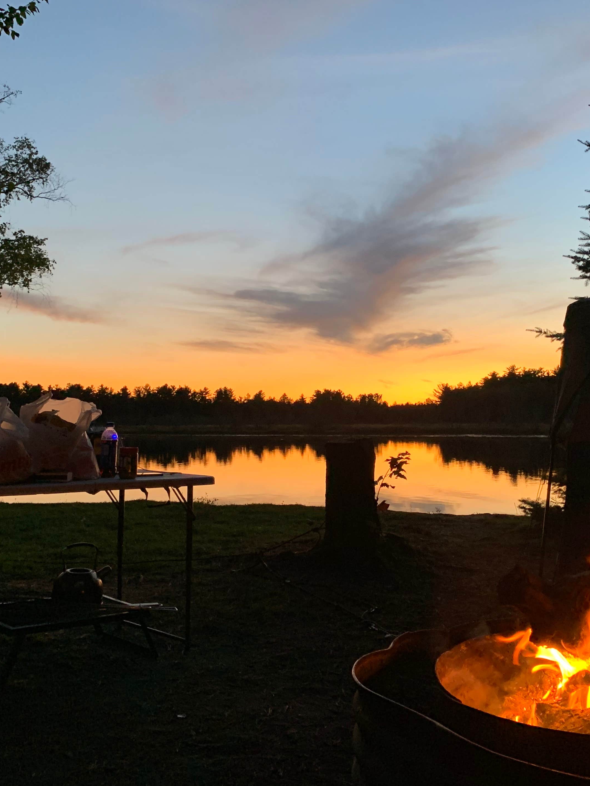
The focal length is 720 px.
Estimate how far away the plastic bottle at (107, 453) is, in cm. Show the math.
Edge pixels: (106, 422), (106, 477)
Actual size ≈ 30.9 cm
Size in pixels = 477 - 422 = 55 px
Depth = focal length × actual size / size in pixels = 720 × 30.9 / 55 = 404.5 cm
